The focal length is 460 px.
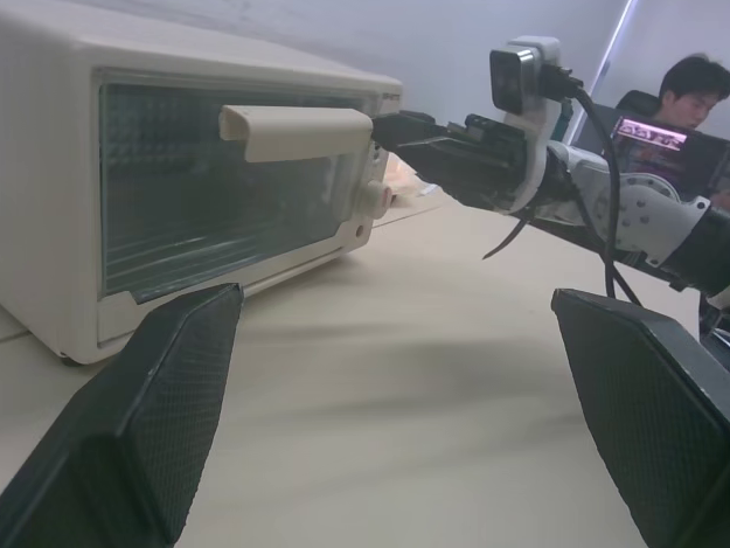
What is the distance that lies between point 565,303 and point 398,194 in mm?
595

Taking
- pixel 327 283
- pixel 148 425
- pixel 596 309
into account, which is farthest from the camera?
pixel 327 283

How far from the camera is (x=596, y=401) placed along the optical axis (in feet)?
0.270

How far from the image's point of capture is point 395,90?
0.355 m

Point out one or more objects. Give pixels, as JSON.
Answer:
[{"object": "person", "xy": [686, 91]}]

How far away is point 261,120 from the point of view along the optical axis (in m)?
0.238

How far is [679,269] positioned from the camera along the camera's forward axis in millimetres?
322

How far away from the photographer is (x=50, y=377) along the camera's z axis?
0.236 meters

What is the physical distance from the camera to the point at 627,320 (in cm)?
7.5

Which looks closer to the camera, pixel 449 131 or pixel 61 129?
pixel 61 129

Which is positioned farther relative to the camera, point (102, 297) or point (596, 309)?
point (102, 297)

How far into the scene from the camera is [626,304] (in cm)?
8.4

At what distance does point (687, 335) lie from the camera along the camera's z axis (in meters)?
0.070

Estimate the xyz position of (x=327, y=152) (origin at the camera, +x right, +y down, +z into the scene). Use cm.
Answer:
(-2.3, -7.5, 28.6)

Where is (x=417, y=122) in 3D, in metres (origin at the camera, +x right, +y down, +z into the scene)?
(0.035, -0.100, 0.303)

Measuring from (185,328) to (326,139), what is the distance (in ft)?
0.739

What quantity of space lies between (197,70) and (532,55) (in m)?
0.190

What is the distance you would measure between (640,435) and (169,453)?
7.1cm
